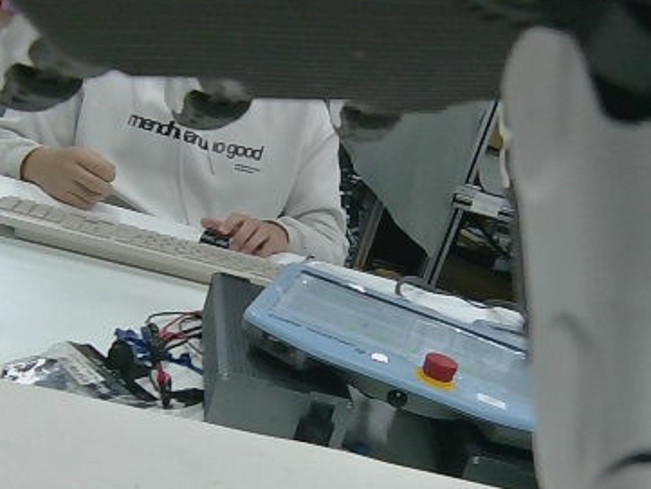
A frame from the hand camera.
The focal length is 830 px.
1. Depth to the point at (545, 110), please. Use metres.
0.093 m
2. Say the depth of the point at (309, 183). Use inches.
59.1 in
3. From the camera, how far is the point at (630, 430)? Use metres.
0.083 m
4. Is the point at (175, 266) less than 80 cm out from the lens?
no
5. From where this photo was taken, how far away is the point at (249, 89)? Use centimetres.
12.2 cm
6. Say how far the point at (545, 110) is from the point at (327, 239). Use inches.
53.7 in
